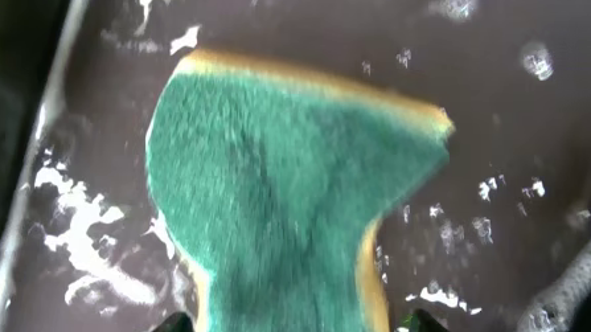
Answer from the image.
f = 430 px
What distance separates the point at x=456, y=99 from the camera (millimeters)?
116 millimeters
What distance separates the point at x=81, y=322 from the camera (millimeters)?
143 millimeters
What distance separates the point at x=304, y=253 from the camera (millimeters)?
108 millimeters
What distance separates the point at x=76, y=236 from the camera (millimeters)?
132 millimeters
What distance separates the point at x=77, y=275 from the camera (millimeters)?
137 millimeters
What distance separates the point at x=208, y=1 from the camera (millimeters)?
109 millimeters
